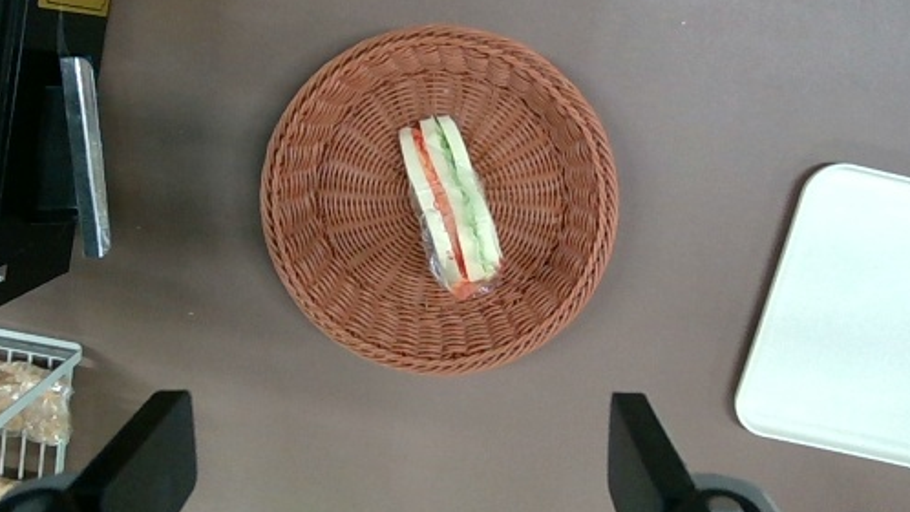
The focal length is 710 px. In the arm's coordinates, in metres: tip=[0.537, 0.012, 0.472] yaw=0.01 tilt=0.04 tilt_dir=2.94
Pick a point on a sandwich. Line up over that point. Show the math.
Sandwich: at (461, 238)
Where the gripper would land: (460, 163)
Gap right in the picture ~ 0.001 m
Gap up in the picture ~ -0.051 m
Picture right, in the arm's axes = (cos(yaw), sin(yaw)) = (cos(0.01), sin(0.01)) = (1.000, 0.010)
Picture up, in the arm's axes = (-sin(yaw), cos(yaw)) = (-0.010, 1.000)
Move = gap right * picture right + gap up * picture up = 0.001 * (1.000, 0.010) + (-0.051) * (-0.010, 1.000) = (0.002, -0.051) m
Target = tip + move = (0.537, 0.012) + (0.002, -0.051) = (0.539, -0.039) m
Length of the move = sqrt(0.002**2 + (-0.051)**2) = 0.051 m
Lined up to begin with (within 0.02 m)? 0.051 >= 0.02, so no
